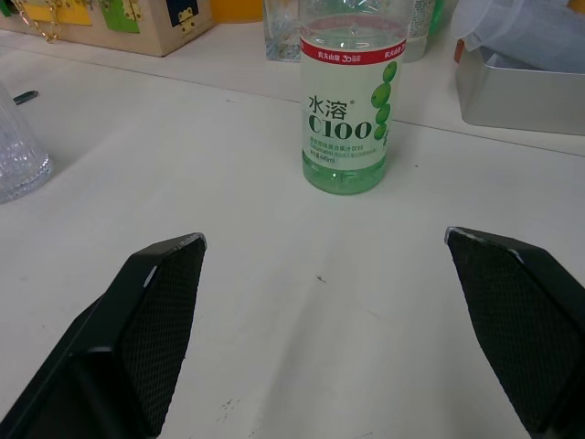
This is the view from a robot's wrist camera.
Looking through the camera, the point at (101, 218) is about 250mm away.
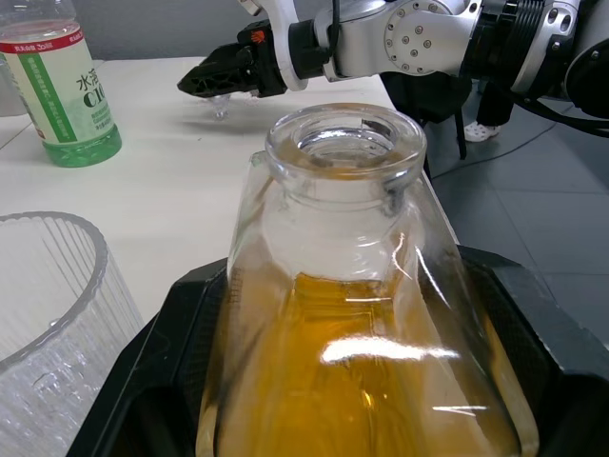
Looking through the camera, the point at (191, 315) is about 67mm away.
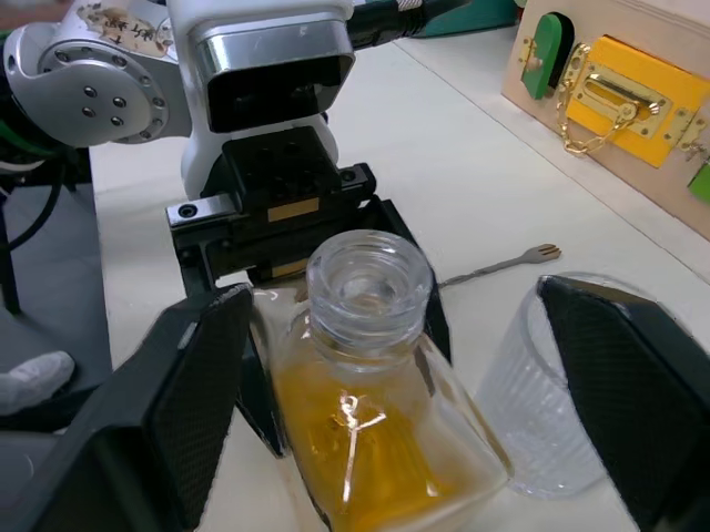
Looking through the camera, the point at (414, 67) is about 543mm away.
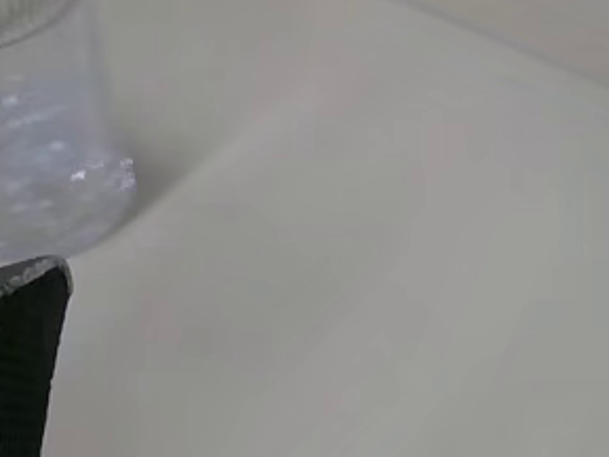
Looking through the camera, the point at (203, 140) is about 341mm away.
